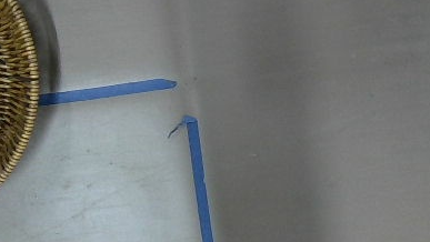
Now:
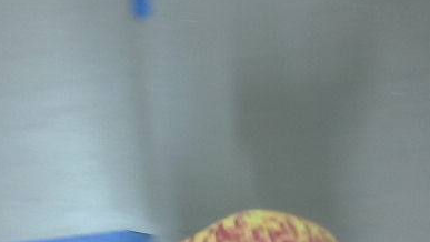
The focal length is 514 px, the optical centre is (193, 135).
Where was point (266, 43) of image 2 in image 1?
out of view
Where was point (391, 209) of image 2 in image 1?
[371, 60]
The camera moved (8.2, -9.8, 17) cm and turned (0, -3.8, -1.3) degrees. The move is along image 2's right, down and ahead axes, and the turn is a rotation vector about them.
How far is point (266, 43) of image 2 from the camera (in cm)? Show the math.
In image 1: out of view, so can't triangulate
Estimated depth ≈ 25.3 cm
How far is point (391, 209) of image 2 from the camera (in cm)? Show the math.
In image 1: (371, 60)
Lens distortion: small
Corrected for the turn = (371, 60) rotated by (0, 3.8, 1.3) degrees = (412, 63)
Parallax in y = 63 − 209 = -146 px
Pixels from centre = 63 − 135 = -72 px
Depth = (focal length × move down − pixels from centre × move ahead) / parallax = (514 × (-9.8) − (-72) × 17) / (-146) = (-5037.2 − (-1224)) / (-146) = -3813.2 / (-146) = 26.1 cm
